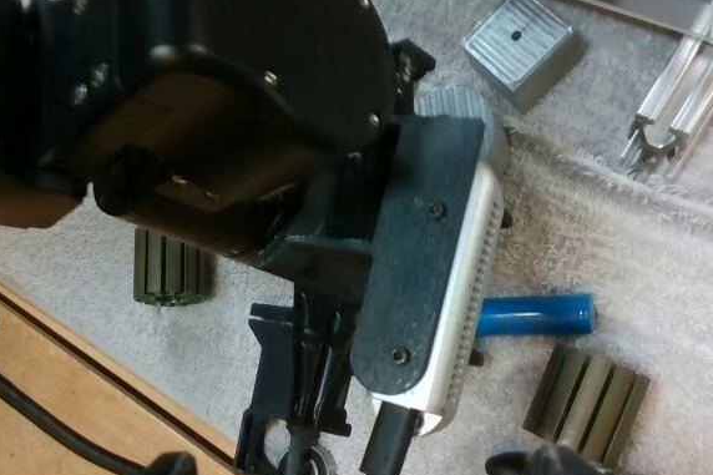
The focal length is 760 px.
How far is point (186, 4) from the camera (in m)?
0.16
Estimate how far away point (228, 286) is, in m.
0.44
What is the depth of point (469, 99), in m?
0.37
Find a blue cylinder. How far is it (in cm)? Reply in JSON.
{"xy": [547, 314], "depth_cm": 34.1}
